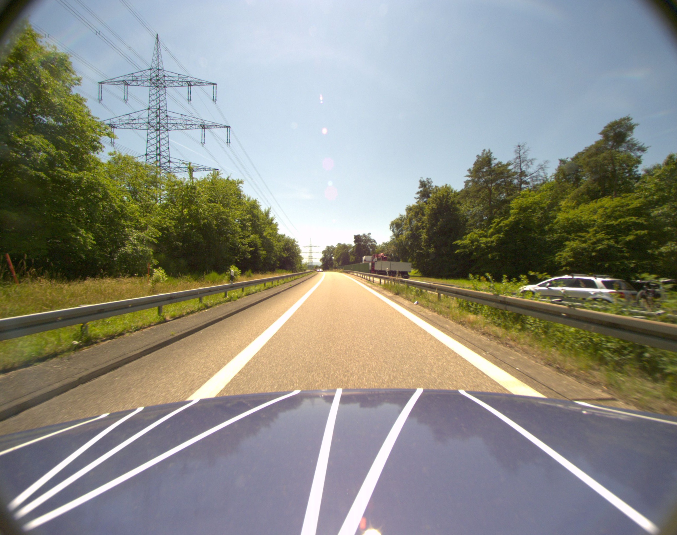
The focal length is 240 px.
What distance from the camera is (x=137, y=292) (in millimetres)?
10295

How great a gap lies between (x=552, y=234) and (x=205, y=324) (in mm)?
35969

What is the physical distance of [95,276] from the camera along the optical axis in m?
13.8

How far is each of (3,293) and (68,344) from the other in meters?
4.53

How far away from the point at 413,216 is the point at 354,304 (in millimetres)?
37048

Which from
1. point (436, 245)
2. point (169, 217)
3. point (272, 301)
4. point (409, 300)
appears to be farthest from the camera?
point (436, 245)

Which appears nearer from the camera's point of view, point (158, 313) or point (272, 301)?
point (158, 313)

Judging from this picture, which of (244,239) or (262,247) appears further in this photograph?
(262,247)

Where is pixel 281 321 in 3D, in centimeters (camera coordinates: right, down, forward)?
(-190, 166, 777)

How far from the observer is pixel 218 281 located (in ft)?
57.7

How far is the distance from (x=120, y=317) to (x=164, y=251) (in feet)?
58.4

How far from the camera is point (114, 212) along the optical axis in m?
13.3

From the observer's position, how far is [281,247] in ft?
151

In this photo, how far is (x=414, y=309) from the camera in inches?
338

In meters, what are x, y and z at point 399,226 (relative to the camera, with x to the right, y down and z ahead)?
(11.66, -8.62, 46.60)

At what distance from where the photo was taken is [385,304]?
992cm

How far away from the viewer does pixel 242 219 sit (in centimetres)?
3081

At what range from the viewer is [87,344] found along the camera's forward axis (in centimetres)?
449

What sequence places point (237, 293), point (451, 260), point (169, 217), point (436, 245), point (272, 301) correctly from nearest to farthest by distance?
point (272, 301) < point (237, 293) < point (169, 217) < point (451, 260) < point (436, 245)

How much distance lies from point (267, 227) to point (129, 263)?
24.3 metres

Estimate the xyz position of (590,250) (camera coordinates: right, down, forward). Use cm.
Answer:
(2330, -186, 2209)

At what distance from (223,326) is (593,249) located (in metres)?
30.5
